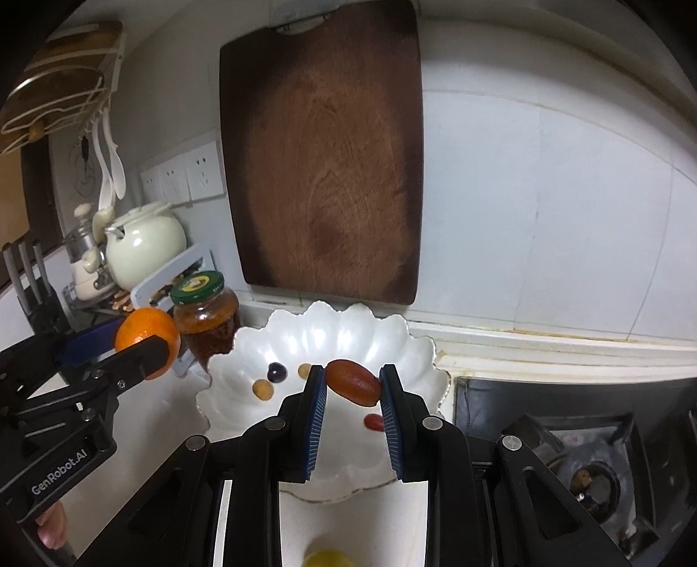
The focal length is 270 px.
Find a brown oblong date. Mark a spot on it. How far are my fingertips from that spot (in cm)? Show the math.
Where the fingertips would meet: pixel (354, 374), depth ≈ 12.9 cm
Brown oblong date: pixel (353, 382), depth ≈ 11.5 cm
Ahead = object depth − fingertip depth = 11.5 − 12.9 = -1.4 cm
Right of the fingertips ≈ -0.1 cm
Down from the fingertips ≈ 0.0 cm
Straight-line distance = √(ahead² + right² + down²) = √((-1.4)² + (-0.1)² + 0.0²) = 1.4 cm
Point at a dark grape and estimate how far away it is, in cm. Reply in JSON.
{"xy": [277, 372], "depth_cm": 34.1}
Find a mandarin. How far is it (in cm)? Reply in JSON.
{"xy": [147, 322], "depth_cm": 11.8}
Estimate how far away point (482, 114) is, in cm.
21.9
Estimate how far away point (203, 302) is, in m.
0.30
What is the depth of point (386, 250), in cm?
31.0
